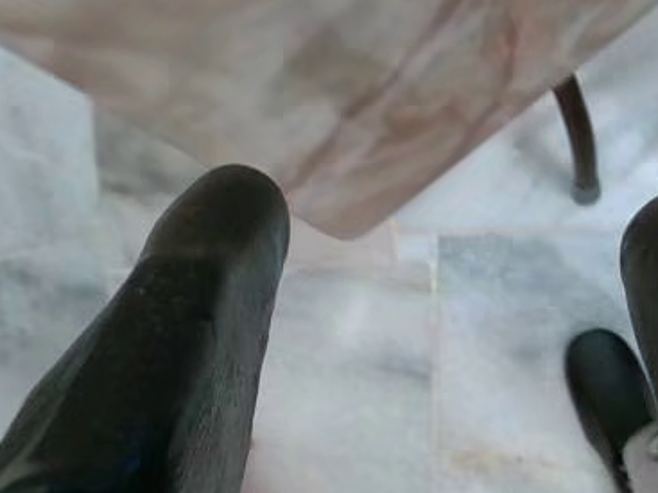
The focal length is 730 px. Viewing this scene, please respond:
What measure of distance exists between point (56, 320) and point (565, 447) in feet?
1.779

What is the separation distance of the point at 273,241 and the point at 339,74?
0.200 metres

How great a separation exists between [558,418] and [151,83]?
0.548 meters

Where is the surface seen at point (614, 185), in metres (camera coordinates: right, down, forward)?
(0.274, -0.058, 0.670)

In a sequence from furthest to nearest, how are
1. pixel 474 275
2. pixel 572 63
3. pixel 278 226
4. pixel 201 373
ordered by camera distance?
1. pixel 474 275
2. pixel 572 63
3. pixel 278 226
4. pixel 201 373

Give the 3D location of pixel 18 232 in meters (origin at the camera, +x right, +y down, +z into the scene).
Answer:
(-0.344, -0.018, 0.843)

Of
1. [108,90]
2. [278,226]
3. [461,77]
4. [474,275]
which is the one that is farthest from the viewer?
[474,275]

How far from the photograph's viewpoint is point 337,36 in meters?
0.266

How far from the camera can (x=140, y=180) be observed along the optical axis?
2.642ft

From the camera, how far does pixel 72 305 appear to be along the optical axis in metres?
0.812

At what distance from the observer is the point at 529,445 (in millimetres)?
666

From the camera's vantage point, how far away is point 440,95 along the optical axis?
1.193 ft

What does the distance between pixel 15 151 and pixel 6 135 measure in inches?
0.96

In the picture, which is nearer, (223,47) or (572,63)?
(223,47)

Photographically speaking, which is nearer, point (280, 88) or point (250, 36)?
point (250, 36)

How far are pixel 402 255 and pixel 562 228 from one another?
15.7 cm

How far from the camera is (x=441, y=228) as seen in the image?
708mm

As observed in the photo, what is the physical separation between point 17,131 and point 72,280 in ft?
0.628

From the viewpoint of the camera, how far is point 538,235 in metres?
0.683

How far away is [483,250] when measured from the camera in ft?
2.282

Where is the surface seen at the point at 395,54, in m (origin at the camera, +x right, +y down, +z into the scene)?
(0.028, -0.081, 0.300)

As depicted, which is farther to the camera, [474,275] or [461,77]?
[474,275]

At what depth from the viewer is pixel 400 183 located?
17.51 inches
